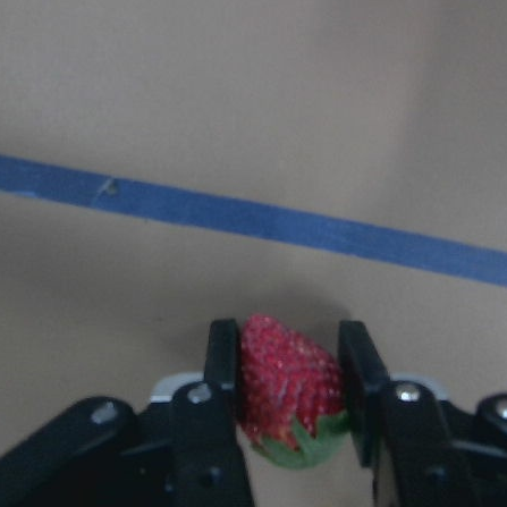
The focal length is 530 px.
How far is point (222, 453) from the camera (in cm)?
8.6
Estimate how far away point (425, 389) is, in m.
0.114
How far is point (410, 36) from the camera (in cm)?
13.0
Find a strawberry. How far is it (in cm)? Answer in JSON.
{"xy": [293, 415], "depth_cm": 12.7}
